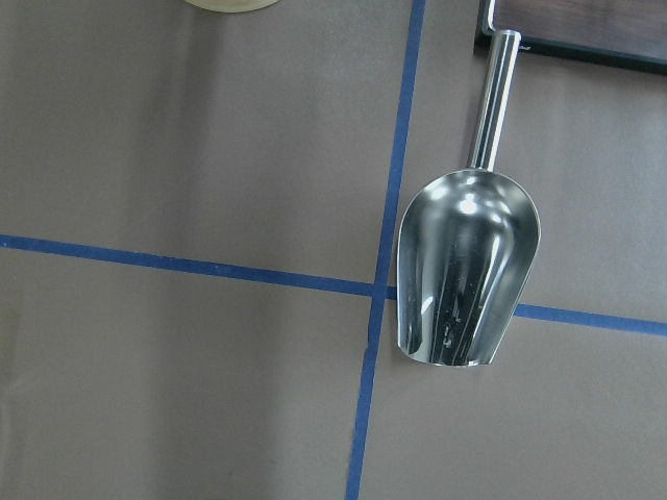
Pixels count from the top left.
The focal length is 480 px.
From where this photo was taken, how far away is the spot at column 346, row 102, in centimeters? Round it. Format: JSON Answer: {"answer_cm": 38}
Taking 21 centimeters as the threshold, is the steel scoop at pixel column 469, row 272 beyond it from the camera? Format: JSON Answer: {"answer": true}
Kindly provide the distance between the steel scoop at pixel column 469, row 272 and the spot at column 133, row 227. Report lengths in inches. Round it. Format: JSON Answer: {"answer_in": 10}
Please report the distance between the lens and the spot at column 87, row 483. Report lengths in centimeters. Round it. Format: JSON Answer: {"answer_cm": 36}
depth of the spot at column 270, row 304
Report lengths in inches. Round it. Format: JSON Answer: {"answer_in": 15}
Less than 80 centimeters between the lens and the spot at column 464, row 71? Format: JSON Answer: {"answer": true}
